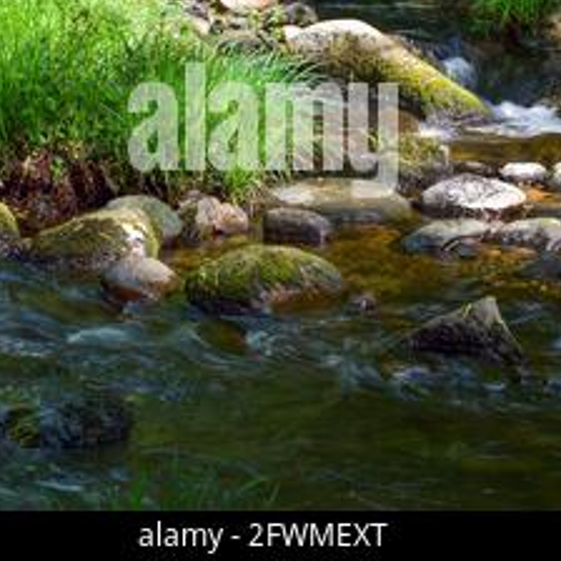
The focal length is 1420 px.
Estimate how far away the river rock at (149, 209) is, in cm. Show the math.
Edge pixels: (113, 198), (176, 238)
Actual size ≈ 33.1 cm
Apparent size = sqrt((176 - 113)^2 + (238 - 198)^2) = 75 px
Distance from the camera = focal length * actual size / apparent size = 1420 * 33.1 / 75 = 626.7 cm
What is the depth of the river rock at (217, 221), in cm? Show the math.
Edge pixels: (179, 217), (249, 217)
Actual size ≈ 31.9 cm
Apparent size = 249 - 179 = 70 px
Distance from the camera = focal length * actual size / apparent size = 1420 * 31.9 / 70 = 647.1 cm
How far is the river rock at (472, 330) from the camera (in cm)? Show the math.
Edge pixels: (408, 337), (522, 353)
Actual size ≈ 39.8 cm
Apparent size = sqrt((522 - 408)^2 + (353 - 337)^2) = 115 px
Distance from the camera = focal length * actual size / apparent size = 1420 * 39.8 / 115 = 491.4 cm
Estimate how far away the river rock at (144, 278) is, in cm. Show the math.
Edge pixels: (103, 278), (177, 278)
Actual size ≈ 29.3 cm
Apparent size = 177 - 103 = 74 px
Distance from the camera = focal length * actual size / apparent size = 1420 * 29.3 / 74 = 562.2 cm
